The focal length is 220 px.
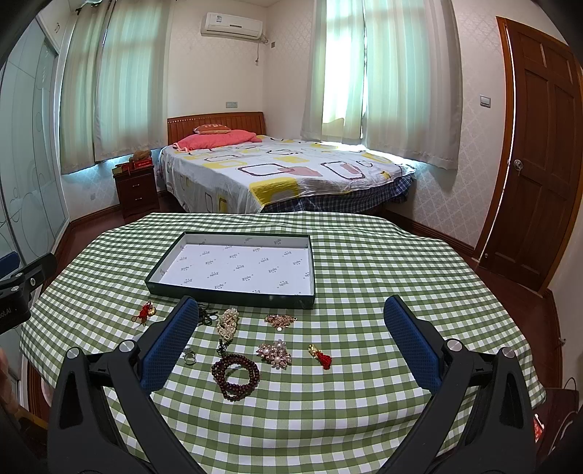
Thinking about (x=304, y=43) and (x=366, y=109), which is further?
(x=304, y=43)

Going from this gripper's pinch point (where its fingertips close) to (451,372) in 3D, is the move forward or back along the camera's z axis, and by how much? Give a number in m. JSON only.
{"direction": "back", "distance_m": 0.080}

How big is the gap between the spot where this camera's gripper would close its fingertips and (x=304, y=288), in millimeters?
304

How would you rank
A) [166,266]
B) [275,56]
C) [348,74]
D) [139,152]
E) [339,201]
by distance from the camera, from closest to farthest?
[166,266] < [339,201] < [348,74] < [139,152] < [275,56]

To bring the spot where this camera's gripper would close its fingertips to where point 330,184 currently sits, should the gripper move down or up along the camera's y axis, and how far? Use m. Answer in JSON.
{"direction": "up", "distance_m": 0.279}

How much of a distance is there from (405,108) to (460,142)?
1.640ft

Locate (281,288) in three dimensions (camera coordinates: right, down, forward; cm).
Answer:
(-1.8, 10.3, 42.6)

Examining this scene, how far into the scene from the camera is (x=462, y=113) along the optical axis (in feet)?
3.67

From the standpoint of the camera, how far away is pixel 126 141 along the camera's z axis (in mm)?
1807

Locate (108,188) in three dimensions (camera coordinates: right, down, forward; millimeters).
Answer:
(-2104, -540, 1903)

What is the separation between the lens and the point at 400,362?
272 mm

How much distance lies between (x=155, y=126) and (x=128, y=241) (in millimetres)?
2112

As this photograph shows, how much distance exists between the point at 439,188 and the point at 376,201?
65.9 centimetres

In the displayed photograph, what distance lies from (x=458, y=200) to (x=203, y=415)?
1.91 m

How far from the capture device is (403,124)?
4.722 ft

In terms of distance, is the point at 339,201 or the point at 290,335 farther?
the point at 339,201

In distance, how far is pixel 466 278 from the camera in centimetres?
44.0

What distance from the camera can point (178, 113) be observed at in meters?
2.17

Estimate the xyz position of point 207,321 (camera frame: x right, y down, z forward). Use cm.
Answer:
(-14.4, 14.6, 34.5)

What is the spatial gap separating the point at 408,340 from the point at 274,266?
41.6 cm

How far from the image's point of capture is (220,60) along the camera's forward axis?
7.119 ft

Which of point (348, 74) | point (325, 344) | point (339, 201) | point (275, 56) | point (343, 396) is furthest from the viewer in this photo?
point (275, 56)

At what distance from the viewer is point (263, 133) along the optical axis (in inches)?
116.65

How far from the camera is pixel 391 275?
46.5 centimetres

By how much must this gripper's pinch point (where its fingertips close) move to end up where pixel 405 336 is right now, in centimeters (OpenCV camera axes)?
(5.0, 0.9, -4.5)

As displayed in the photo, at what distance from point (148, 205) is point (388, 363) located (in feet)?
8.12

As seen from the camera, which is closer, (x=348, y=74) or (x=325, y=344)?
(x=325, y=344)
